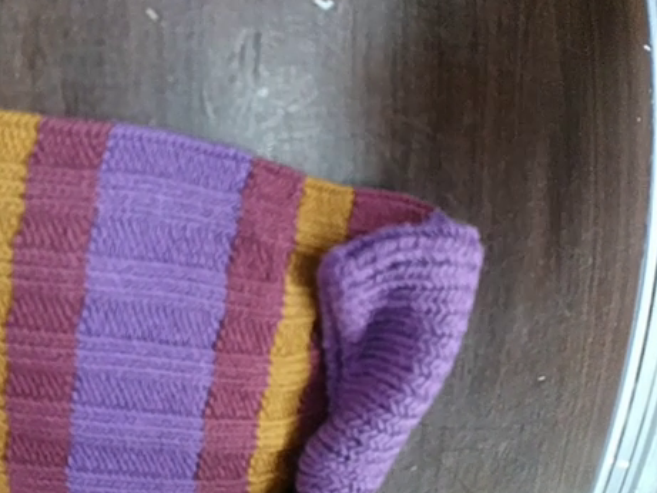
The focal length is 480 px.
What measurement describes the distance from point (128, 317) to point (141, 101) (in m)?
0.032

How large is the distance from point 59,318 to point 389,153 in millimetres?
66

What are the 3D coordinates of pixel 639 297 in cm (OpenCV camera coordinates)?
(13.2, 2.1, 17.5)

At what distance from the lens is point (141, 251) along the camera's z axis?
0.220 ft

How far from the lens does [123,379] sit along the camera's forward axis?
68mm

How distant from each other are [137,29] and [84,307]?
0.139 ft

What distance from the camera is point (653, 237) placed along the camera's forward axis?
0.174 meters

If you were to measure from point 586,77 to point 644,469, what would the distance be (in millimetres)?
246

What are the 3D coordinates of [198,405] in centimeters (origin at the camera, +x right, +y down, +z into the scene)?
(-2.1, 2.6, 7.5)

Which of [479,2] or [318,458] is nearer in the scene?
[318,458]

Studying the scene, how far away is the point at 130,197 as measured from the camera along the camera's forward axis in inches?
2.57

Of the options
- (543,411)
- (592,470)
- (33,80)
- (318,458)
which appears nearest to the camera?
(33,80)

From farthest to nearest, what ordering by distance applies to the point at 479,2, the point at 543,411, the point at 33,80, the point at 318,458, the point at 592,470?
the point at 592,470 → the point at 543,411 → the point at 479,2 → the point at 318,458 → the point at 33,80

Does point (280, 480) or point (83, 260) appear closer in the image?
point (83, 260)

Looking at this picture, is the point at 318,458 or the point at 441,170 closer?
the point at 318,458

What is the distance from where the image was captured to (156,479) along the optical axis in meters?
0.072

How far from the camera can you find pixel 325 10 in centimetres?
8.0

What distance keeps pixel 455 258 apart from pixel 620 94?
119mm

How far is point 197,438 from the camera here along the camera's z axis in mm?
75

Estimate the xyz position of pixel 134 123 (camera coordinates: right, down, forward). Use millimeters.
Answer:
(-29, -19, 66)

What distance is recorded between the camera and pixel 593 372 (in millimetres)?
162

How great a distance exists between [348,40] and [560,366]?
12.4 cm

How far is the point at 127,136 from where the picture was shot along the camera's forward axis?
0.208ft
